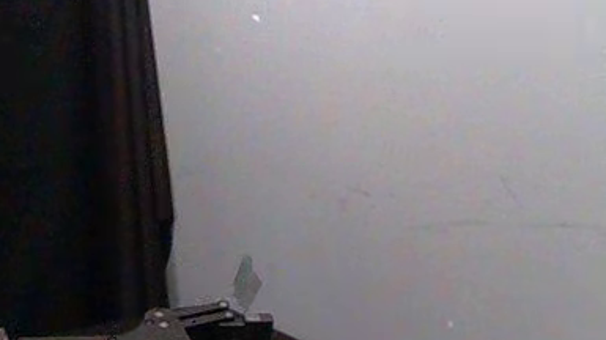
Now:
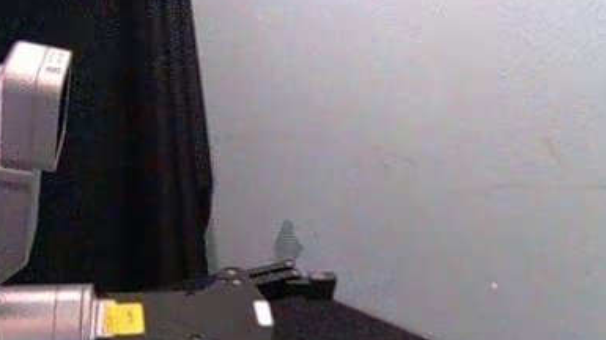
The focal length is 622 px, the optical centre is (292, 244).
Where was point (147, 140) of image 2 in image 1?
[106, 173]
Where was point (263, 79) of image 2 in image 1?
[222, 112]
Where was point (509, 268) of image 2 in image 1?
[466, 307]
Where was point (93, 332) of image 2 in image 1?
out of view
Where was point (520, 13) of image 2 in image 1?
[471, 47]
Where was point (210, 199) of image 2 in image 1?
[171, 233]
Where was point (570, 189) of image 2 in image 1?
[525, 226]
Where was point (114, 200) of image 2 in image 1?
[71, 234]
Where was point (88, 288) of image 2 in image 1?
out of view
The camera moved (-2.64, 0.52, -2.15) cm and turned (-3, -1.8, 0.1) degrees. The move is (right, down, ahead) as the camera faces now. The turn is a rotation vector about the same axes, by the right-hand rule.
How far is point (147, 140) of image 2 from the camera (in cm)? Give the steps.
Same point in image 1: (106, 173)
Lens distortion: small
With the camera's turn undone = (106, 173) rotated by (3, 1.8, -0.1) degrees = (126, 141)
Shift in x = 126 - 147 = -21 px
Pixels from centre = 126 - 292 = -166 px
Depth = (focal length * move right - pixels from centre * move ahead) / shift = (622 * (-2.64) - (-166) * (-2.15)) / (-21) = (-1642.08 - 356.9) / (-21) = -1998.98 / (-21) = 95.2 cm
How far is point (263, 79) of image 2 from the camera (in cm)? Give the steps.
Same point in image 1: (222, 112)
Lens distortion: small
With the camera's turn undone = (222, 112) rotated by (3, 1.8, -0.1) degrees = (241, 78)
Shift in x = 241 - 263 = -22 px
Pixels from centre = 241 - 292 = -51 px
Depth = (focal length * move right - pixels from centre * move ahead) / shift = (622 * (-2.64) - (-51) * (-2.15)) / (-22) = (-1642.08 - 109.65) / (-22) = -1751.73 / (-22) = 79.6 cm
